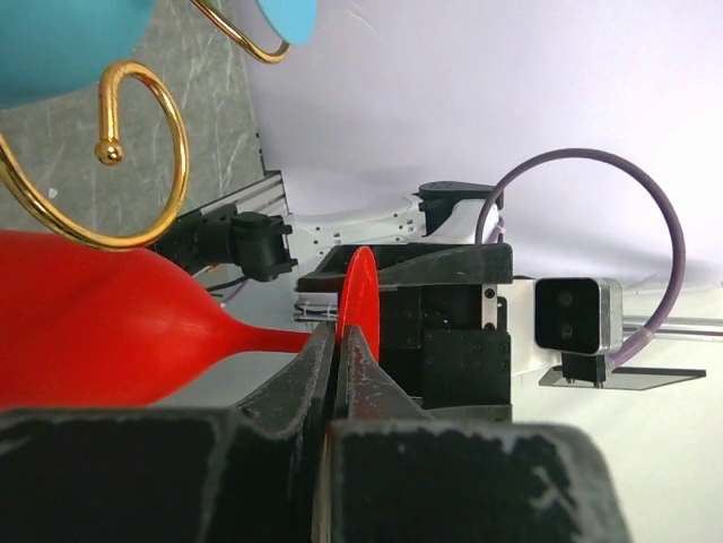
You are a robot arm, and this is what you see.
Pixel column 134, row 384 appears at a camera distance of 16 cm.
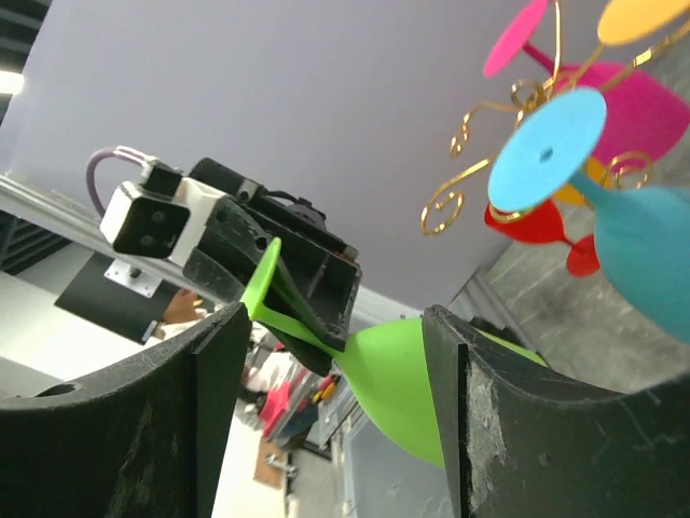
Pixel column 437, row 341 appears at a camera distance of 13 cm.
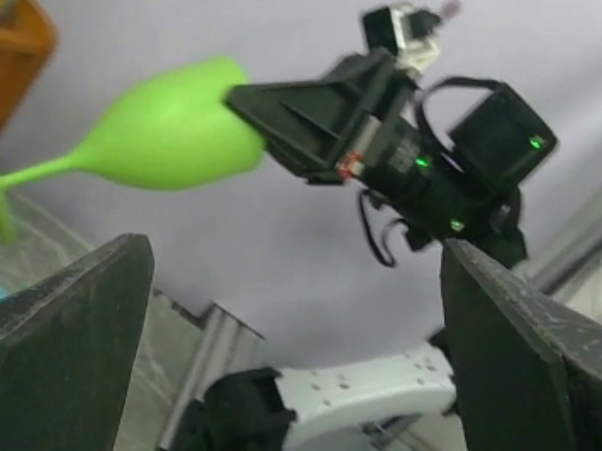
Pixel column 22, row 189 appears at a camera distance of 88 cm.
